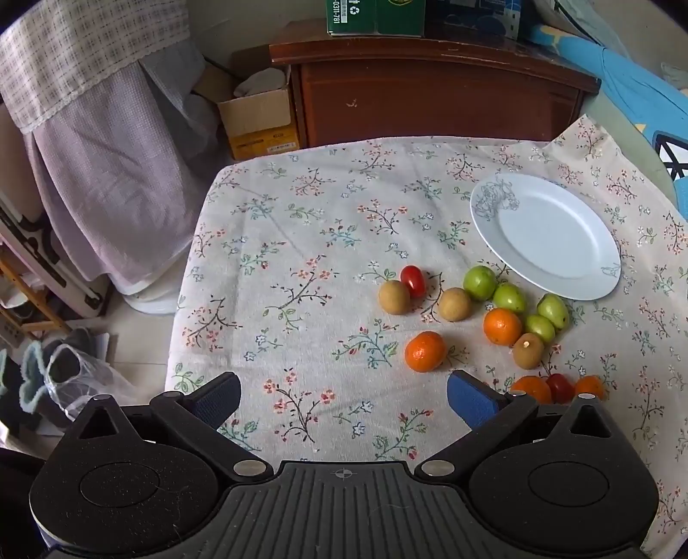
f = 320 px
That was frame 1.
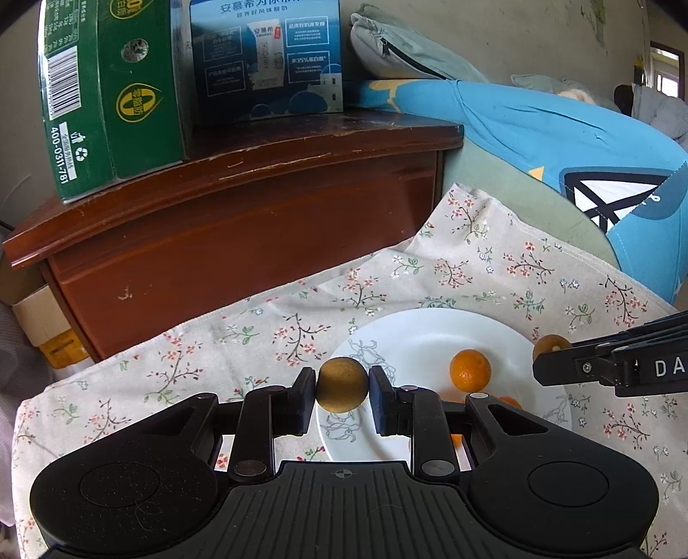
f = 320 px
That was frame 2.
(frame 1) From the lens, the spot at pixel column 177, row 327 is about 0.27 m away.
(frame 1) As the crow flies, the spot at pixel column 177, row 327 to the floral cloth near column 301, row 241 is 0.15 m.
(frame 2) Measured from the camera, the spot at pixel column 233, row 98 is 0.41 m away.
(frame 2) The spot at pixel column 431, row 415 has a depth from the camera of 0.08 m.
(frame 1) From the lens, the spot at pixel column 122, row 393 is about 0.46 m away.
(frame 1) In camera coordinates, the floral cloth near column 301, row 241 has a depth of 0.32 m.
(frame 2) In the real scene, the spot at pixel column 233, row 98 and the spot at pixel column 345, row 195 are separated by 0.28 m, point to point.
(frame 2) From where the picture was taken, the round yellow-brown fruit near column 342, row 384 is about 0.14 m away.
